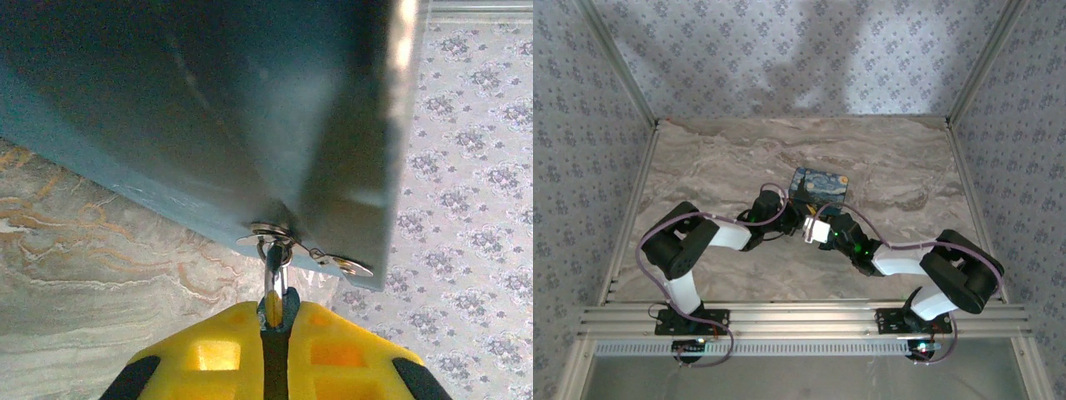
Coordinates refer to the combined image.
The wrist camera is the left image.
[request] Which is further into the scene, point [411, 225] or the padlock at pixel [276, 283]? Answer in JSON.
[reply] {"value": "point [411, 225]"}
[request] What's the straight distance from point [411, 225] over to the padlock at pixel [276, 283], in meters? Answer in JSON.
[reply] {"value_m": 0.60}
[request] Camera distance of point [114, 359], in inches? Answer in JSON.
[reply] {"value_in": 5}
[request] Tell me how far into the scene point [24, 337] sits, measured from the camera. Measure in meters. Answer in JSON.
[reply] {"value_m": 0.09}
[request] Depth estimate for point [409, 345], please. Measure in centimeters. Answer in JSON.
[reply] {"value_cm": 61}
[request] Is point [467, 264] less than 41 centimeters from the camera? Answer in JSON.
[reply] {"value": false}
